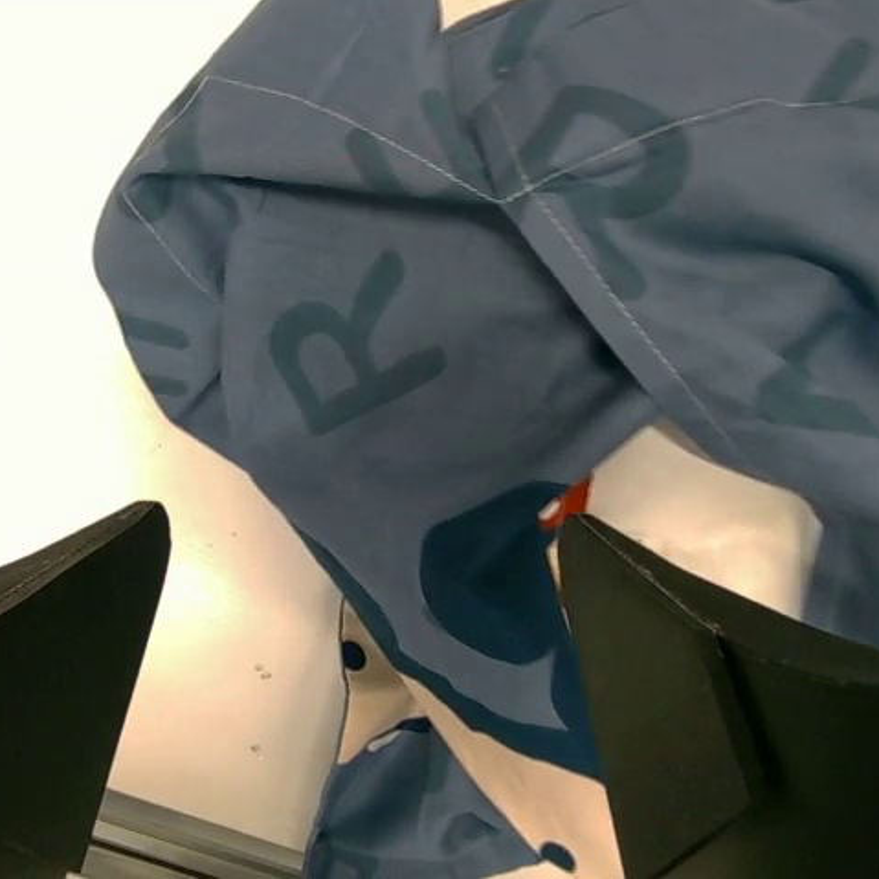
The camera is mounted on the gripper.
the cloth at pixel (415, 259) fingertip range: 107 mm
